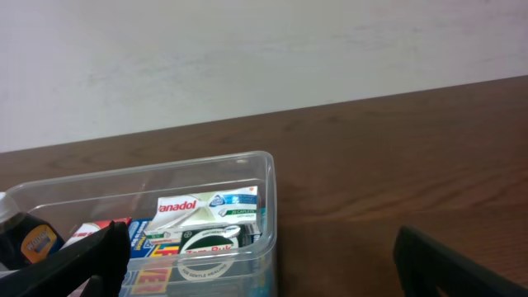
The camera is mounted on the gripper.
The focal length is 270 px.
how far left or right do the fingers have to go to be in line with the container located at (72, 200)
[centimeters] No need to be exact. Close to 24cm left.
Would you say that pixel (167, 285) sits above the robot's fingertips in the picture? No.
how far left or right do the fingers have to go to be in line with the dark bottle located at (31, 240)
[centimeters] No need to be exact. Close to 27cm left.
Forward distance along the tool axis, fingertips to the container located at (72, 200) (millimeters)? 207mm along the approach axis.
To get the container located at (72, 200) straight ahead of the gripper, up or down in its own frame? It's down in the gripper's frame.
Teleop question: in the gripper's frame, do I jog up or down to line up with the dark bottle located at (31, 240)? You'd move down.
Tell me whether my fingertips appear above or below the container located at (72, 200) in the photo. The fingertips appear below the container located at (72, 200) in the photo.
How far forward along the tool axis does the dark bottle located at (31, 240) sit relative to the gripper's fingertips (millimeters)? Something like 164mm.
